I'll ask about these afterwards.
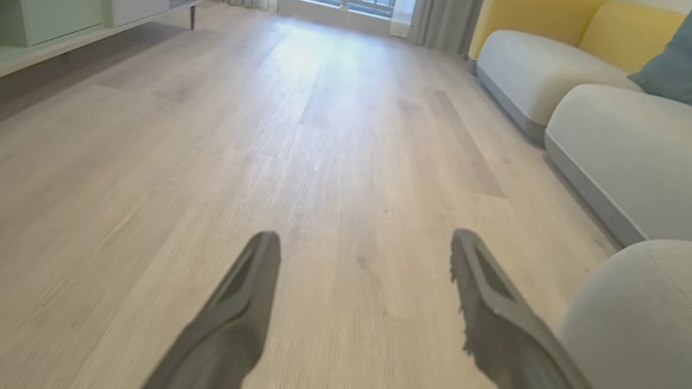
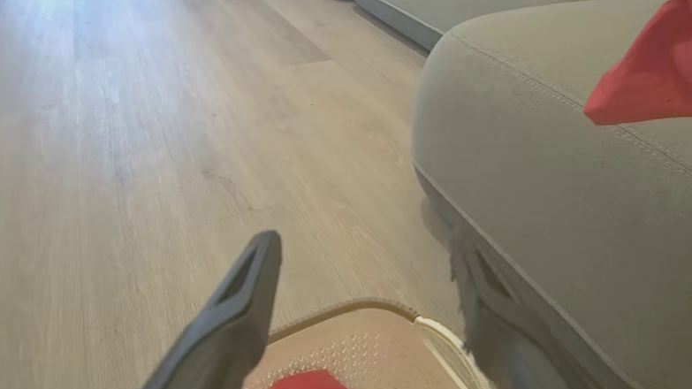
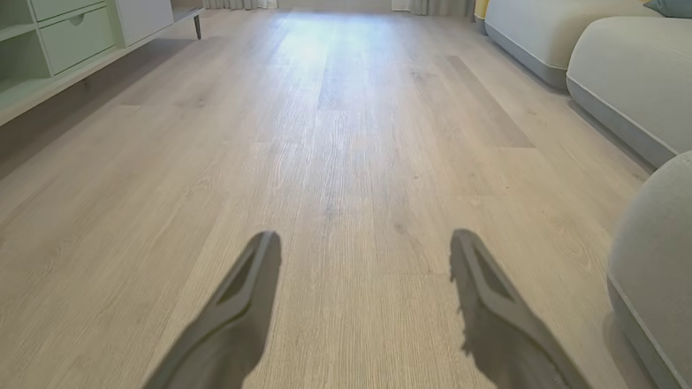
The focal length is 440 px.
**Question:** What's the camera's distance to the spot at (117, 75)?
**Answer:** 1.96 m

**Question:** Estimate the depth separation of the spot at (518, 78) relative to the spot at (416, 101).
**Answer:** 0.29 m

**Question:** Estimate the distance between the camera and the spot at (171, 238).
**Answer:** 0.96 m

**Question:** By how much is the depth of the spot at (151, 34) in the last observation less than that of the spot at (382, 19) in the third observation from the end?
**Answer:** 1.82 m

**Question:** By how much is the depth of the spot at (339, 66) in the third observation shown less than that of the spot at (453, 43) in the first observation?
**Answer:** 1.61 m

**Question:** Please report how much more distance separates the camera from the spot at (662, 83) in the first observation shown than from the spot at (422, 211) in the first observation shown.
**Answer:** 0.43 m

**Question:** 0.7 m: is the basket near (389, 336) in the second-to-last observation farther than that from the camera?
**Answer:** no

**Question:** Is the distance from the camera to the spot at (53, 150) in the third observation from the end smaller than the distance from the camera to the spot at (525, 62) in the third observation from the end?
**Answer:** yes

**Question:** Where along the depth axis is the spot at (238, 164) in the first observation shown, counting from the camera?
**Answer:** 1.28 m

